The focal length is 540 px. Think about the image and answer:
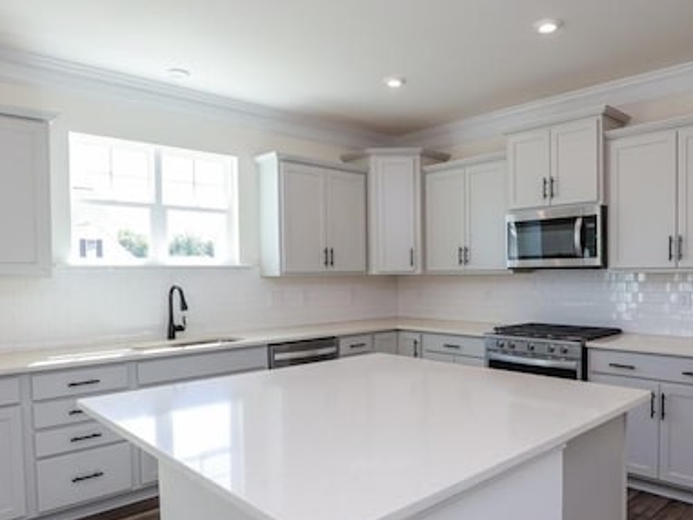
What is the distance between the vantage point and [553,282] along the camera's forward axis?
4.18 m

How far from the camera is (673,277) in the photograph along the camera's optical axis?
11.4 ft

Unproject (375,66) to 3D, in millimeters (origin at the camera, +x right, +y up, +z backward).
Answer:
(209, 1251, -3590)

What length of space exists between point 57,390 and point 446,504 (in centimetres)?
262

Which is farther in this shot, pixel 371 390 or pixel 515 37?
pixel 515 37

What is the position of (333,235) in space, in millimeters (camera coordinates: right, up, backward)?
(-86, 202, -4740)

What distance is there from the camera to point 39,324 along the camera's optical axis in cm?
359

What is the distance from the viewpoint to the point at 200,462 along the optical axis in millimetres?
1344

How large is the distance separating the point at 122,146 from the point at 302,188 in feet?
4.34

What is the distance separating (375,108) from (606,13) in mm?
2101

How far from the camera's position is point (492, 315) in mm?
4661

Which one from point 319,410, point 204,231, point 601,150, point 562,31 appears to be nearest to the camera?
point 319,410

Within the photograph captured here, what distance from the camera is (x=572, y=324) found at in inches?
159

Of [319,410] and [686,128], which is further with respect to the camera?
[686,128]

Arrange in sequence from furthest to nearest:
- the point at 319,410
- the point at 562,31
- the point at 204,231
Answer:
the point at 204,231 → the point at 562,31 → the point at 319,410

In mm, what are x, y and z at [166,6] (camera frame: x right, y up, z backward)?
(-864, 1239, -2850)

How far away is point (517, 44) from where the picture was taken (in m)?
3.18

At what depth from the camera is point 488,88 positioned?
13.0 ft

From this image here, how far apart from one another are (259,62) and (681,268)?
2954 mm

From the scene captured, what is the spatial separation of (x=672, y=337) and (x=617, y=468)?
1971 millimetres

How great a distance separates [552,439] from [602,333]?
2.46 meters

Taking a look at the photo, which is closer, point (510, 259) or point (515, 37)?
point (515, 37)

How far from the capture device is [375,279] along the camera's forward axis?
5430 mm
